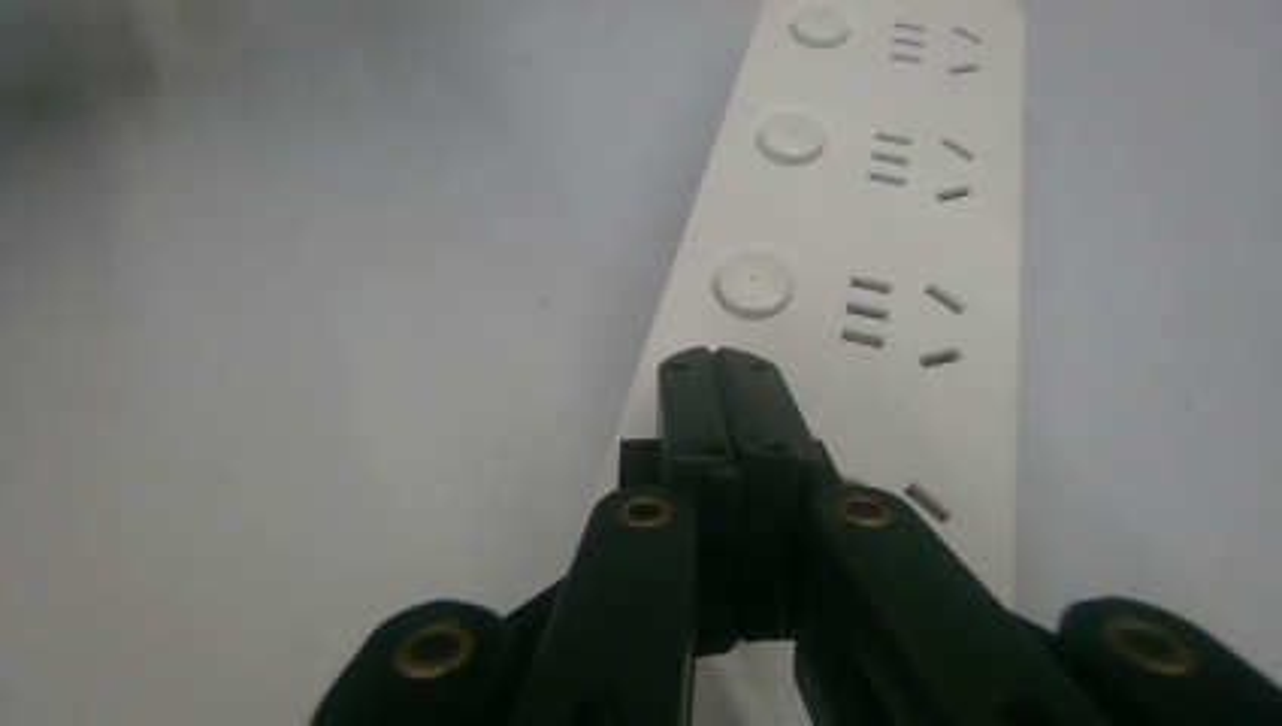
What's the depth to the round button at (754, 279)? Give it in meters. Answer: 0.131 m
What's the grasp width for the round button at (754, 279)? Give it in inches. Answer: 0.6 in
